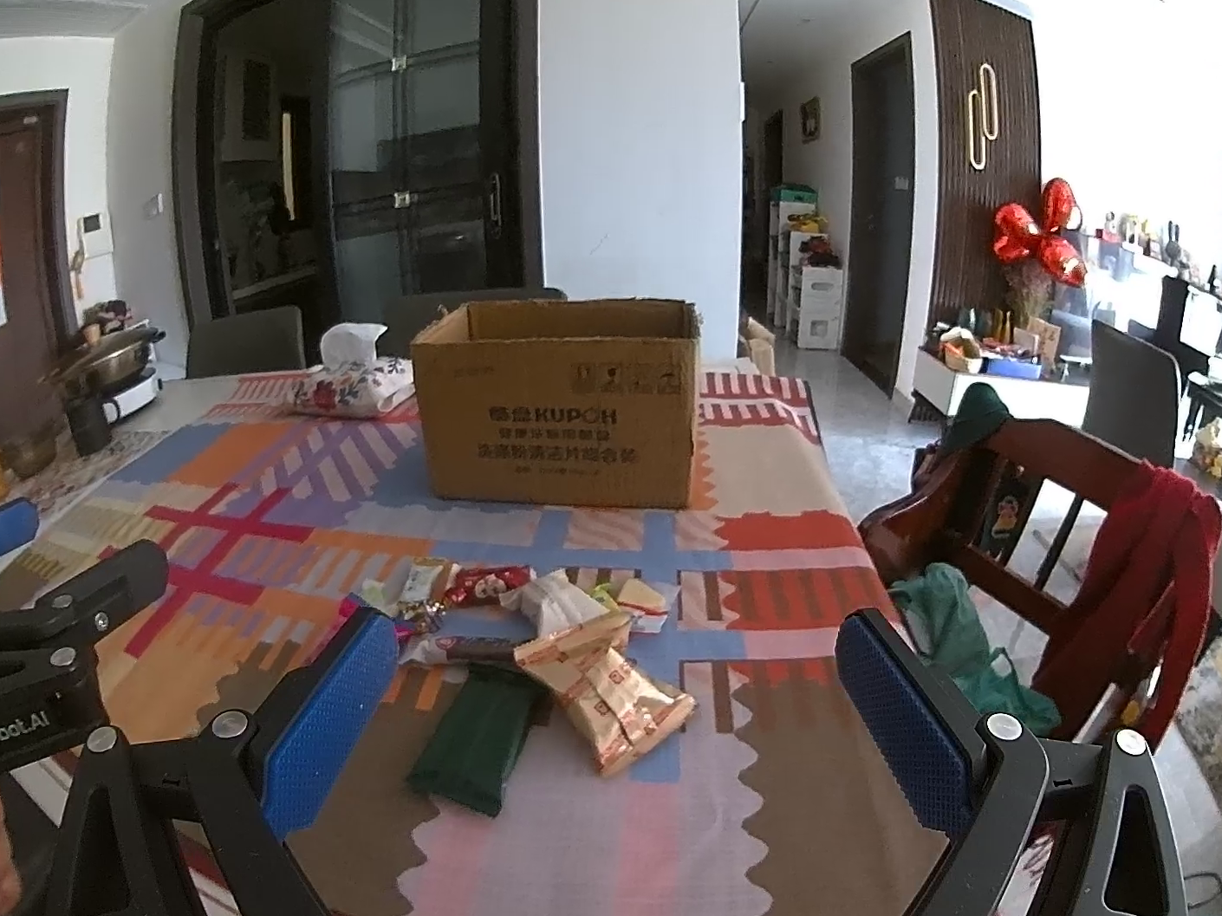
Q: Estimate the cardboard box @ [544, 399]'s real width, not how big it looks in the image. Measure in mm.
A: 228 mm, roughly.
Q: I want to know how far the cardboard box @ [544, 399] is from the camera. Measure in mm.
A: It's 415 mm away.
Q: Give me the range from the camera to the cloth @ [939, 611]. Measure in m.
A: Roughly 0.458 m from the viewpoint.
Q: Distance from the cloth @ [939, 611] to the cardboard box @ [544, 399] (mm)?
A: Best guess: 438 mm.
